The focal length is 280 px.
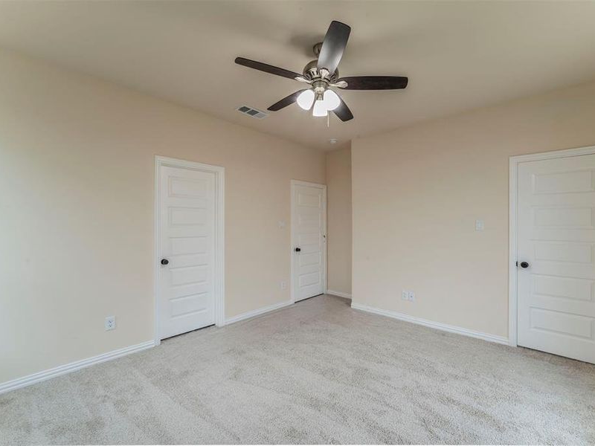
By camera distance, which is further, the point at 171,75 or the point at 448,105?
the point at 448,105

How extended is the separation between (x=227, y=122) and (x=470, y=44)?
2768 millimetres

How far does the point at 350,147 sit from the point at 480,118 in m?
2.04

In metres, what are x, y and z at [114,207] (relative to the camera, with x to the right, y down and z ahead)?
(-1.79, -0.16, 2.83)

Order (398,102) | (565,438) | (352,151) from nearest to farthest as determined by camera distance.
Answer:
(565,438)
(398,102)
(352,151)

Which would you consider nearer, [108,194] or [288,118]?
[108,194]

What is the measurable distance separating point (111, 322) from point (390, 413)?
2641mm

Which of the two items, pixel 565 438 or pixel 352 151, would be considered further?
pixel 352 151

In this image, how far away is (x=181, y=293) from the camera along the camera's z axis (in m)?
3.36

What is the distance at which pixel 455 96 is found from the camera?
2.85 m

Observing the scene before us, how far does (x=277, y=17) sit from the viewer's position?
6.05 ft

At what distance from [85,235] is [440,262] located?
12.6 feet

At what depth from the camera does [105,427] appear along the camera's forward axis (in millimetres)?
1891

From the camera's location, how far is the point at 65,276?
256cm

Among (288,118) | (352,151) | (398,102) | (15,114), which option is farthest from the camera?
(352,151)

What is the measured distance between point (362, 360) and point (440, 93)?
2.78 metres

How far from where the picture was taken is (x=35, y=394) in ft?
7.42

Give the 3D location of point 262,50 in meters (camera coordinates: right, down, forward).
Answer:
(-0.26, -1.35, 2.20)

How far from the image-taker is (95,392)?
2.27 m

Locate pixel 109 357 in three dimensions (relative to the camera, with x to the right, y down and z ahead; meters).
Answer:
(-1.80, 1.30, 2.78)

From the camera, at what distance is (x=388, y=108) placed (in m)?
3.18

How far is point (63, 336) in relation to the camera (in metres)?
2.55

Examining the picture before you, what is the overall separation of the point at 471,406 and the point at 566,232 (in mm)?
1949
